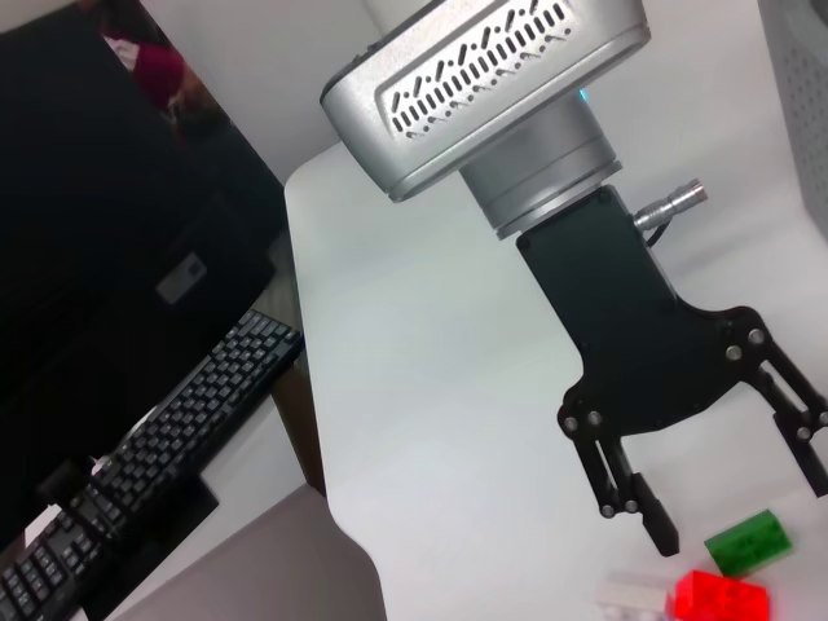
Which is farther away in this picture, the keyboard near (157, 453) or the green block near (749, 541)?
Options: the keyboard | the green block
the keyboard
